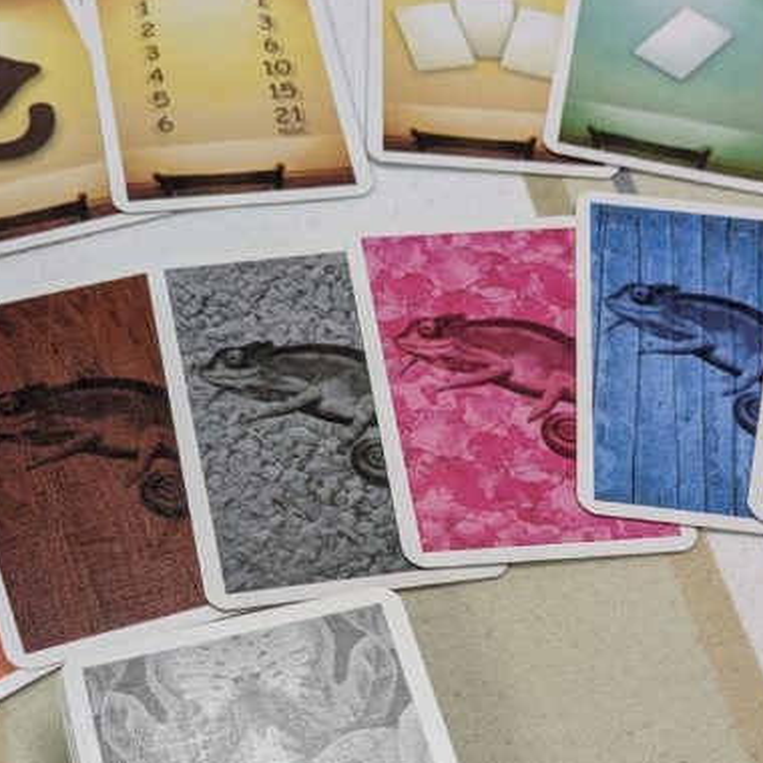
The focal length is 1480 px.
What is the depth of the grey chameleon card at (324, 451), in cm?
30.0
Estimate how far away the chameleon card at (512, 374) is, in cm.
30.2
